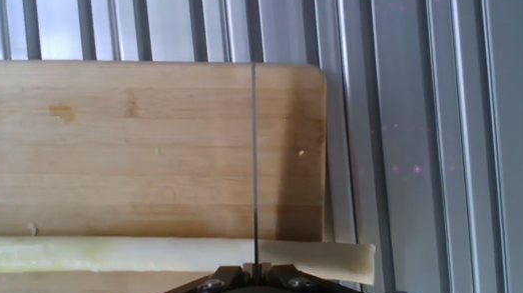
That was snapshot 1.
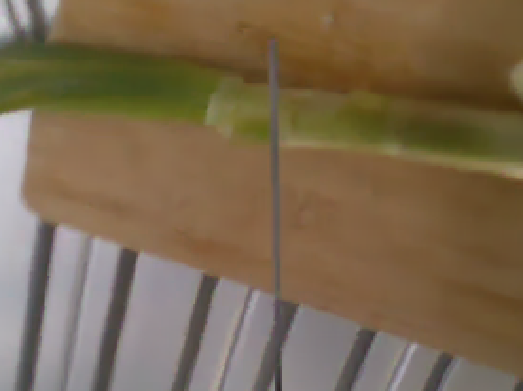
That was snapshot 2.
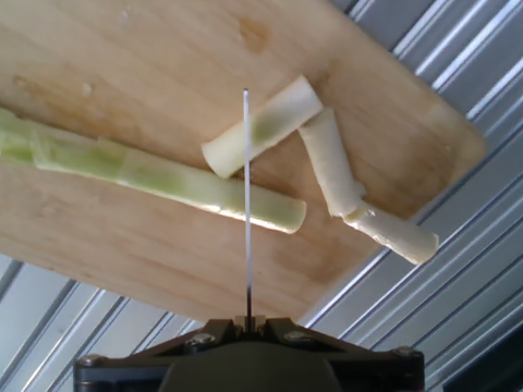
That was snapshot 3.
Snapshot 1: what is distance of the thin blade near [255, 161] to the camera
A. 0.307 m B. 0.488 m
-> A.
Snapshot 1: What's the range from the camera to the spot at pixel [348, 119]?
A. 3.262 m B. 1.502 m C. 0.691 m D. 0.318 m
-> D.
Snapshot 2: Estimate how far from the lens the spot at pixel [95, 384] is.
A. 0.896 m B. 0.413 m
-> B.
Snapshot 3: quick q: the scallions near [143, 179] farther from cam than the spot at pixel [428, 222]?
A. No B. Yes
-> A.
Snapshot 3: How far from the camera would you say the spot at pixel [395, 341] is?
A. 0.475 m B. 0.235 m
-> A.
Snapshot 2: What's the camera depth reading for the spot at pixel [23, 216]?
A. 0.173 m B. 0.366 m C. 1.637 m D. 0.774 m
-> B.
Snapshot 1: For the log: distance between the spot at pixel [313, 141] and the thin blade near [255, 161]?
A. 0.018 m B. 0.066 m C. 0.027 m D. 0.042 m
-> D.
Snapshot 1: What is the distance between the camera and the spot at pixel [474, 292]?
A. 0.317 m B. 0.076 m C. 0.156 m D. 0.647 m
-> A.
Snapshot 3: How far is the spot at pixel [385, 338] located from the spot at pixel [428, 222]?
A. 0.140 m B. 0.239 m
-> A.
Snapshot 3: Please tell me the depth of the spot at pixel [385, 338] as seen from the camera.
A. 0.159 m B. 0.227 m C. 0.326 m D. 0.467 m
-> D.
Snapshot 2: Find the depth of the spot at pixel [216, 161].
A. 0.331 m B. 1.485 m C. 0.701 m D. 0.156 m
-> A.
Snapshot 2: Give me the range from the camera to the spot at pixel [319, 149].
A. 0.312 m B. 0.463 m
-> A.
